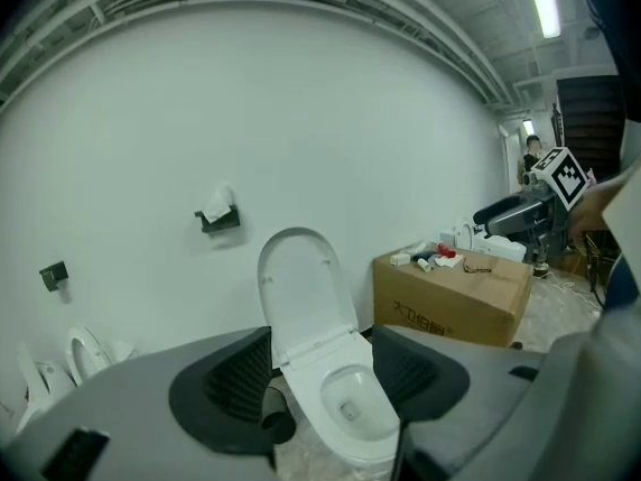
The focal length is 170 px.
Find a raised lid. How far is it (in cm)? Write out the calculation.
Location: (300, 289)
Endpoints: (262, 302), (345, 281)
Span in the image = √((345 − 262)² + (302 − 281)²) = 86 px
Real span ≈ 36.9 cm
Distance from the camera = focal length × real span ÷ span in the image = 170 × 36.9 ÷ 86 = 72.9 cm
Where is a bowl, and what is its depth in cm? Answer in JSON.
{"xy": [349, 401], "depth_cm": 64.3}
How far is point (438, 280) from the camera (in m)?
0.712
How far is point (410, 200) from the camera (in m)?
1.164
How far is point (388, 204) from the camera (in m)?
1.081
